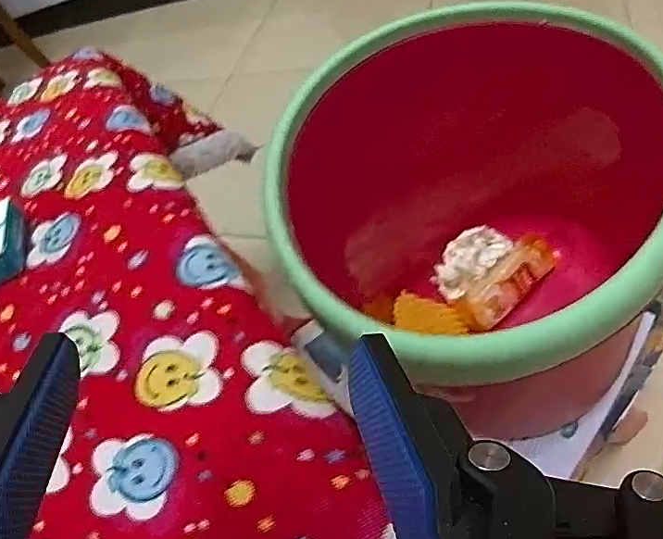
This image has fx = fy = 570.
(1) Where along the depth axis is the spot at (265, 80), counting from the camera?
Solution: I'd estimate 132.9 cm.
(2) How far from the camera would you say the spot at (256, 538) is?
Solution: It's about 17.0 cm away.
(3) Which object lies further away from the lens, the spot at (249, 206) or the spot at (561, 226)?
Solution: Looks like the spot at (249, 206).
